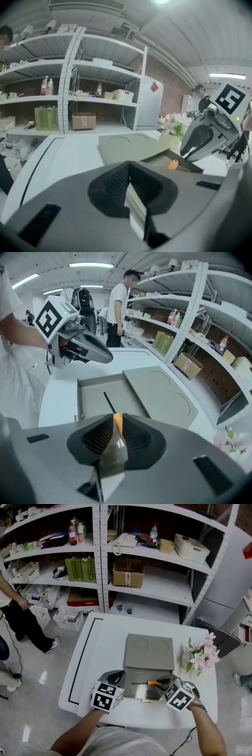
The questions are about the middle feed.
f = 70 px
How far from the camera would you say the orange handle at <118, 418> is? It's roughly 157 millimetres from the lens.
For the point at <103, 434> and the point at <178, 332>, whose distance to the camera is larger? The point at <178, 332> is farther.
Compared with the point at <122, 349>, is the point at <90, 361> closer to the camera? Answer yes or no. yes
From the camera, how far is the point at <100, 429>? It's about 75 millimetres away.
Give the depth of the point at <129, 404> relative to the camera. Roughly 208 millimetres.
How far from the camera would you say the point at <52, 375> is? It's about 209 millimetres away.
